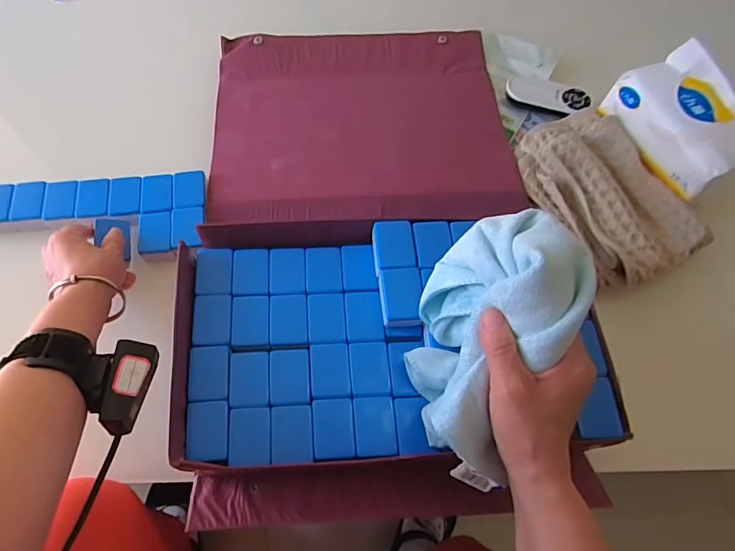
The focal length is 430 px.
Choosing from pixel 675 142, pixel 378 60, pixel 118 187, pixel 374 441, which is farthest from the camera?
pixel 378 60

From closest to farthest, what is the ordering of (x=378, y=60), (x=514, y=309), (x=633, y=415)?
1. (x=514, y=309)
2. (x=378, y=60)
3. (x=633, y=415)

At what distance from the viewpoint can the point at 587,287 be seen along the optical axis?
0.30 meters

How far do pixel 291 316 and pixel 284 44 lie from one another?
0.43m

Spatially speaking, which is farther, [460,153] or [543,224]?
[460,153]

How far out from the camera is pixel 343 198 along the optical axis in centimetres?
51.0

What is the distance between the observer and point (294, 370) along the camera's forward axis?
38.3cm

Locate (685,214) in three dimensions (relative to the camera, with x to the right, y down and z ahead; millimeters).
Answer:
(367, -69, 548)

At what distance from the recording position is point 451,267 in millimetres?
366

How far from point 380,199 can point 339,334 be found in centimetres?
18.4

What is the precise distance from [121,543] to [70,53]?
0.71m

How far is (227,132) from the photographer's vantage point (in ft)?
1.76

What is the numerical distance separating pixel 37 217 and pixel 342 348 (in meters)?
0.38

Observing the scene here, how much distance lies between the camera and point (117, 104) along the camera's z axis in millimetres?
714

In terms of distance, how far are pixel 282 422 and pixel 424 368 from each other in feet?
0.43

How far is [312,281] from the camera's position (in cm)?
42.2

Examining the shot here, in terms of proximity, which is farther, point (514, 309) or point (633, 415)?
point (633, 415)

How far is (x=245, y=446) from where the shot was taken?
350mm

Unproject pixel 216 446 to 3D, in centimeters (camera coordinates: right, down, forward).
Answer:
(-12.8, 14.5, 34.7)

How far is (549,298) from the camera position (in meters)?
0.29

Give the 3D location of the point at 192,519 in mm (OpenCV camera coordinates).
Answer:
(-151, 211, 349)

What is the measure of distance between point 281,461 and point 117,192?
355mm

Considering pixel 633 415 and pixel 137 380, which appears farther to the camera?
pixel 633 415
